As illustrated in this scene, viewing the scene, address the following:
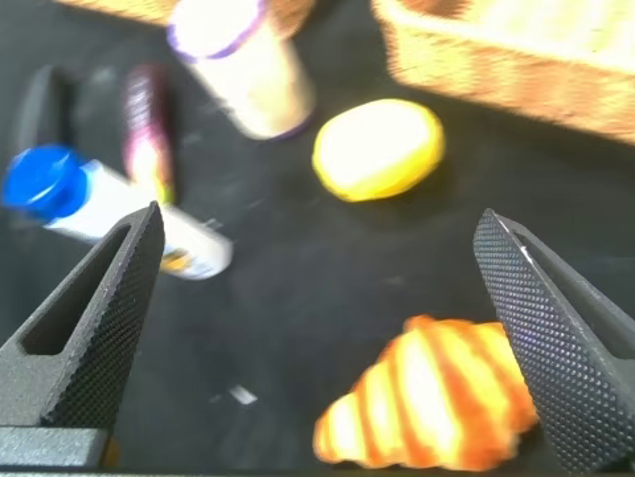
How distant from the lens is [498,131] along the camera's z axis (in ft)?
1.008

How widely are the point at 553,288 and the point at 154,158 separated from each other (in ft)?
1.150

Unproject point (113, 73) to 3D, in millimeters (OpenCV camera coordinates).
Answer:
(-230, -185, 468)

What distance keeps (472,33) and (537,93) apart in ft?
0.192

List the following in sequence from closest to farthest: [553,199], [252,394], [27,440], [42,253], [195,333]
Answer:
[27,440], [553,199], [252,394], [195,333], [42,253]

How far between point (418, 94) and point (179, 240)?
0.210 metres

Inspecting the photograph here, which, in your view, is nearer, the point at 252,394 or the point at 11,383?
the point at 11,383

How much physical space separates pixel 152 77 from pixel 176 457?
33.3 centimetres

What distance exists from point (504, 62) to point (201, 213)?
0.827 ft

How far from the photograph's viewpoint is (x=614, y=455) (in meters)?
0.073

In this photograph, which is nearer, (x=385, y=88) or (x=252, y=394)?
(x=252, y=394)

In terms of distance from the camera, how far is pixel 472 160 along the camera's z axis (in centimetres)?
30.7

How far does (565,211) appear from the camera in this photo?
10.94 inches

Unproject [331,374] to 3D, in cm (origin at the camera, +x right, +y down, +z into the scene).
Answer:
(0.9, 9.3, 29.4)

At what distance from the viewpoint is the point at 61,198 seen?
8.14 inches

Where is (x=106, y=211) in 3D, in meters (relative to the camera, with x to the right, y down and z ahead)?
(-0.119, -0.015, 0.233)

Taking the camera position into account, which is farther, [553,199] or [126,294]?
[553,199]

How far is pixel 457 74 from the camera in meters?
0.304

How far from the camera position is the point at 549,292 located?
9.2cm

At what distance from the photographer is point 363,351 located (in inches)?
11.51

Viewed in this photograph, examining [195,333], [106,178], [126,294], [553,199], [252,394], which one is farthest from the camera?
[195,333]

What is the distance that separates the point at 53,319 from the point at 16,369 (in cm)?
1.3

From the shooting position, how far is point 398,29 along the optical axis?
0.959 ft
